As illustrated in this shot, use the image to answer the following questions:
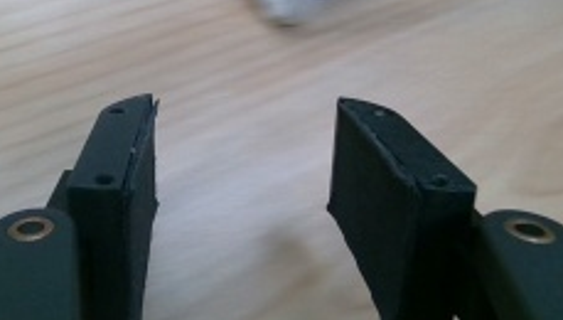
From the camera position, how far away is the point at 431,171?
0.249ft

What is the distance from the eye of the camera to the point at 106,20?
5.35 inches

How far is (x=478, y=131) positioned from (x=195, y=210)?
81 millimetres

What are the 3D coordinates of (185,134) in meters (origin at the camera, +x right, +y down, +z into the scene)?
(-0.023, -0.006, 0.126)

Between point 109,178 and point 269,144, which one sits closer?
point 109,178

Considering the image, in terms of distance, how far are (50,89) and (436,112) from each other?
101 millimetres

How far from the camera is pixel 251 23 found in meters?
0.149

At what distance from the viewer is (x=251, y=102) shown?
135 mm

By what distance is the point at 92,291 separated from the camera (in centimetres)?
7.1

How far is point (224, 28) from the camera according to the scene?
0.146 meters

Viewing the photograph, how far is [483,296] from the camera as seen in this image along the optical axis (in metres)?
0.072

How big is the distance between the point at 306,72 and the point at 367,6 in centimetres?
3.6

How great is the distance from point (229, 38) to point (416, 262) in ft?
0.290

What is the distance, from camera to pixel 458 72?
16.1 cm

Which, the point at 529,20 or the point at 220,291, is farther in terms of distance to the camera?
the point at 529,20

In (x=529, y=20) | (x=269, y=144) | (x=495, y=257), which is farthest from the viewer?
(x=529, y=20)

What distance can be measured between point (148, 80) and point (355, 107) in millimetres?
59

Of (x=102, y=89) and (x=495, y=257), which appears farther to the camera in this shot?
(x=102, y=89)

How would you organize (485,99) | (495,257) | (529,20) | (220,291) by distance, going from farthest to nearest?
(529,20) → (485,99) → (220,291) → (495,257)

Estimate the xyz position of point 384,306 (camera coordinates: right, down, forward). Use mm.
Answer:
(15, 21, 84)

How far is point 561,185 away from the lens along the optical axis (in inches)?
5.87

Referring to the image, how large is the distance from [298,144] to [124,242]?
0.070 meters

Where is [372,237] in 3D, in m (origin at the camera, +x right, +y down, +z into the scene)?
(0.014, 0.012, 0.087)
